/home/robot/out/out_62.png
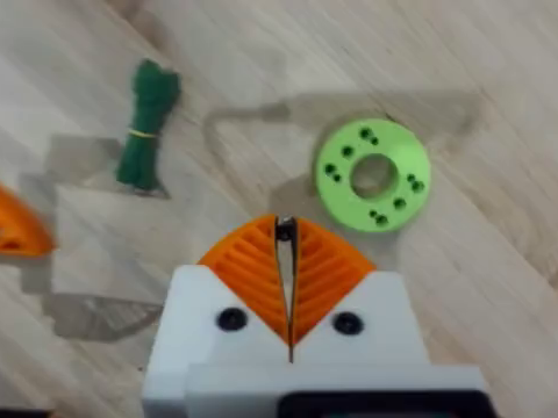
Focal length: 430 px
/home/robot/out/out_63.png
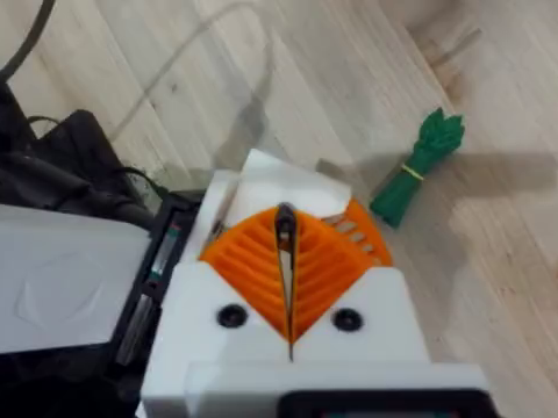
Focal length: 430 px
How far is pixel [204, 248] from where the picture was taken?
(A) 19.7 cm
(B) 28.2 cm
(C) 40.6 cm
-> A
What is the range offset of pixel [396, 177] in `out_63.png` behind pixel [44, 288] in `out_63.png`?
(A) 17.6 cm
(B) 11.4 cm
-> A
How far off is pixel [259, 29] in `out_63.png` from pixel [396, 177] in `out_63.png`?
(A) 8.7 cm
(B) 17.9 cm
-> B
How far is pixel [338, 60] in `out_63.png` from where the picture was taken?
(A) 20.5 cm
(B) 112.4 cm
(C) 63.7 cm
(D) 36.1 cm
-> D
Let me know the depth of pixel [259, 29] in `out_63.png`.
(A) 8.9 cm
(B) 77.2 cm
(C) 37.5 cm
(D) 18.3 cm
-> C
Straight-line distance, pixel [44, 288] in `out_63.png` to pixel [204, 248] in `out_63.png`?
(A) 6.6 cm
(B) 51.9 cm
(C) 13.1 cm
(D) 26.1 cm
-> A
